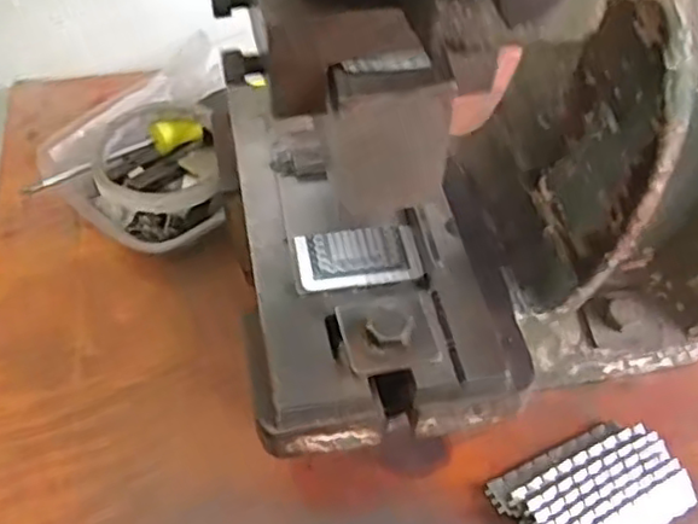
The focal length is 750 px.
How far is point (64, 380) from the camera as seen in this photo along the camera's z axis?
42.8cm

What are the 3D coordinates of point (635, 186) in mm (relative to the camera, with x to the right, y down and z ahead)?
(119, -29, 325)

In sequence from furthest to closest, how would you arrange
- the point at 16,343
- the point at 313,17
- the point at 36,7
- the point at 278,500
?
the point at 36,7 → the point at 16,343 → the point at 278,500 → the point at 313,17

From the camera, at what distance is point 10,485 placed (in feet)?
1.240

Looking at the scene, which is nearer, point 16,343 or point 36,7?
point 16,343

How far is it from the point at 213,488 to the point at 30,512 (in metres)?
0.095

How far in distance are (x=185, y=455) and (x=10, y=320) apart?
152mm

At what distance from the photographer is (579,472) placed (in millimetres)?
384

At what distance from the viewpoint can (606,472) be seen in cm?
38.4

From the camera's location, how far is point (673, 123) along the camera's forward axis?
0.970ft

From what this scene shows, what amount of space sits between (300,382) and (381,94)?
0.122 meters

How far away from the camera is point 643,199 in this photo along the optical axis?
32.6cm

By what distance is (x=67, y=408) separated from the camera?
1.361 feet

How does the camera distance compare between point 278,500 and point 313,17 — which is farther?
point 278,500

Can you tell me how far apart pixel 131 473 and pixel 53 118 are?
32.0cm

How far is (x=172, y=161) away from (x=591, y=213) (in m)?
0.294

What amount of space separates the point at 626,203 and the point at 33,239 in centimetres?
37.4

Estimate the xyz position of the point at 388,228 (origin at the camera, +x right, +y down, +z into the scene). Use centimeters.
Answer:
(1.8, -1.3, 37.2)

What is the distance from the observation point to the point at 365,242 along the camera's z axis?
1.199 feet

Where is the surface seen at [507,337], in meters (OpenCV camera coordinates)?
(0.074, 0.037, 0.351)

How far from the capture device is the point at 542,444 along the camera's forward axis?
15.90 inches

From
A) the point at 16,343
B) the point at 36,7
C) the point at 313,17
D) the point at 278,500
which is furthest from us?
the point at 36,7

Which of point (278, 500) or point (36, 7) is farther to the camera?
point (36, 7)
